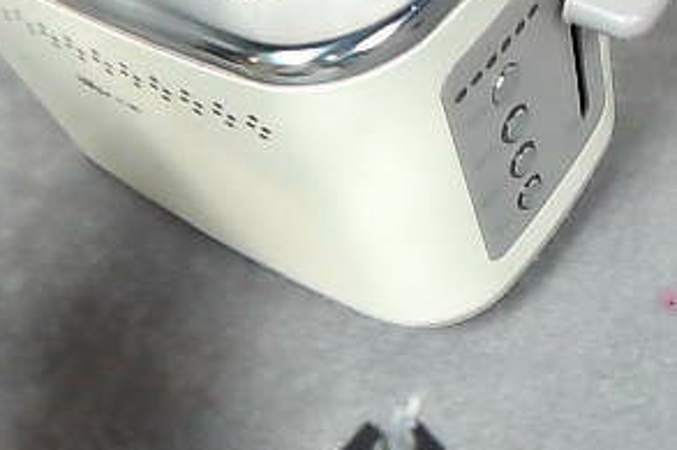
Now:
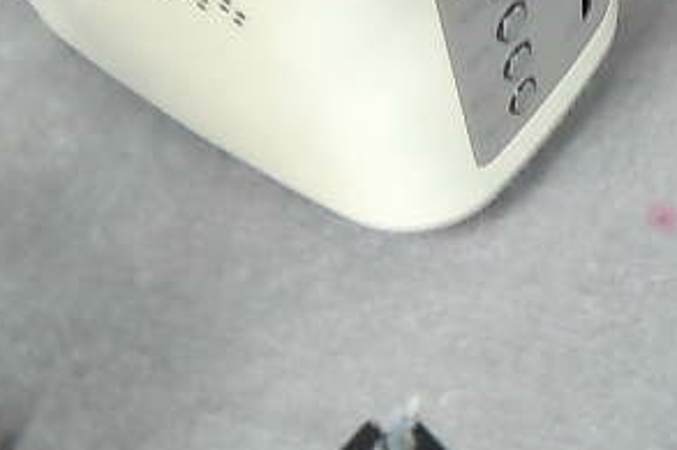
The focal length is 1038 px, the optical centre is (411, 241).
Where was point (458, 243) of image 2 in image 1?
[477, 335]
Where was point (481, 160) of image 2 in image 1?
[494, 253]
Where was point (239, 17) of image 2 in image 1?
[264, 132]
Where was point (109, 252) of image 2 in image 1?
[142, 360]
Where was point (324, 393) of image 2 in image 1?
out of view
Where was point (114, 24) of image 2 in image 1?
[145, 145]
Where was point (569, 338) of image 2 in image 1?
[588, 421]
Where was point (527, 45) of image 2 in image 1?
[531, 144]
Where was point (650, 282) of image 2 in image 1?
[663, 364]
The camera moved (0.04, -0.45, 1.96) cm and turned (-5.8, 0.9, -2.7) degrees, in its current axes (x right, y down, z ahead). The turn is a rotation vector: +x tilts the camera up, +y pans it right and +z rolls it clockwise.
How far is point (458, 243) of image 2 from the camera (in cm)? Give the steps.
In image 1: (477, 335)
Lens distortion: small
Corrected for the turn = (477, 335) rotated by (5.8, -0.9, 2.7) degrees = (458, 232)
Disparity in y = 232 - 243 = -11 px
Pixels from centre = 232 - 241 = -9 px
Depth = (focal length * move down - pixels from centre * move ahead) / disparity = (1038 * (-0.45) - (-9) * 1.96) / (-11) = (-467.1 - (-17.64)) / (-11) = -449.46 / (-11) = 40.9 cm
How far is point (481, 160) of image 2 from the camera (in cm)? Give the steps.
In image 1: (494, 253)
Lens distortion: small
Corrected for the turn = (494, 253) rotated by (5.8, -0.9, 2.7) degrees = (480, 151)
Disparity in y = 151 - 160 = -9 px, too small to triangulate
Estimated depth ~ 36.7 cm
